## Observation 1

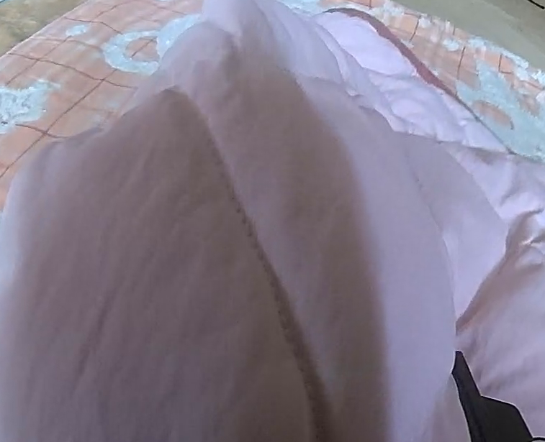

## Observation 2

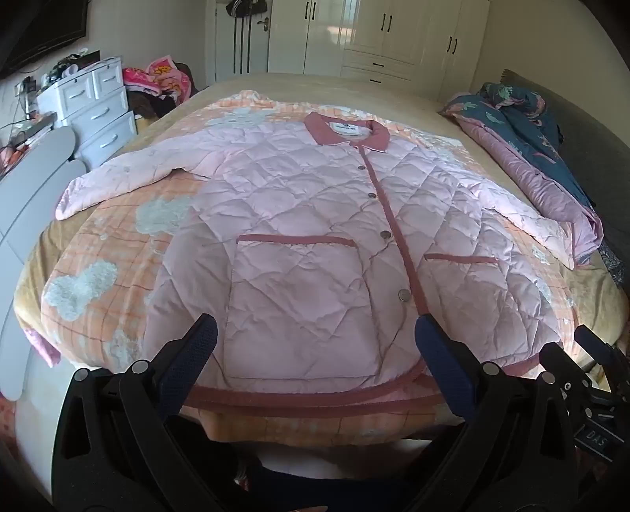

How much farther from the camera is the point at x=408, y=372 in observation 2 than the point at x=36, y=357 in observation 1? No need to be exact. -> 5 inches
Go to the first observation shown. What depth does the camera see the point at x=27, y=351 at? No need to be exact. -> About 3 inches
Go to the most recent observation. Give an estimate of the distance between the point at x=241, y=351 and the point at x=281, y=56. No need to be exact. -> About 111 inches
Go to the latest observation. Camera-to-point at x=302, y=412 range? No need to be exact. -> About 7 inches
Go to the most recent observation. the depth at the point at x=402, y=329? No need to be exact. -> About 9 inches
